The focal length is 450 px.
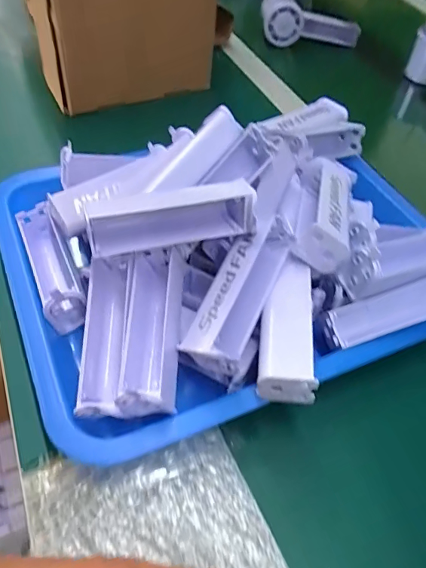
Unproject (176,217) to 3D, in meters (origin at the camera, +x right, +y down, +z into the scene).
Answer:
(-0.023, -0.041, 0.284)

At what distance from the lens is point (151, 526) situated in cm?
23.8

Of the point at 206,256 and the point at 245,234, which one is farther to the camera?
the point at 206,256

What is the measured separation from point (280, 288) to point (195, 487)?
12.9 cm

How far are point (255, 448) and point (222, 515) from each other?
46 mm

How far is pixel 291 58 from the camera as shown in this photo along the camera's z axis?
2.409 ft

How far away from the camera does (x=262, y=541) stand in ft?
0.785

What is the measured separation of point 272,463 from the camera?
0.281 meters

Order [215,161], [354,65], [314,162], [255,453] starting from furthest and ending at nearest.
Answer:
[354,65] → [314,162] → [215,161] → [255,453]

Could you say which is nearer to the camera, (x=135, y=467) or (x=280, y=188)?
(x=135, y=467)

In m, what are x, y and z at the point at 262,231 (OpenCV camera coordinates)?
(0.031, -0.032, 0.285)

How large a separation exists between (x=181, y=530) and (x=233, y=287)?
13.8 centimetres

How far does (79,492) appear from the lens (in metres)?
0.246

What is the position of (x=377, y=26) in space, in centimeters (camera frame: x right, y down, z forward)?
(44.9, -70.2, 125.9)

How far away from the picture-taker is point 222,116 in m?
0.329

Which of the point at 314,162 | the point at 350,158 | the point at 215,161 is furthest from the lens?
the point at 350,158

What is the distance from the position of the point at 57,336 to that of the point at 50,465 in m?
0.087

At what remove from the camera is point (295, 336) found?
261mm

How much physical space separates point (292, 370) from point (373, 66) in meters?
1.376

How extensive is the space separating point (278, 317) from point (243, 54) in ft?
1.861

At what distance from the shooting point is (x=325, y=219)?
0.949ft

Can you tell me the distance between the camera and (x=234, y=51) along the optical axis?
2.298ft

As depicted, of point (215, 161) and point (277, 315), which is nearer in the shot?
point (277, 315)
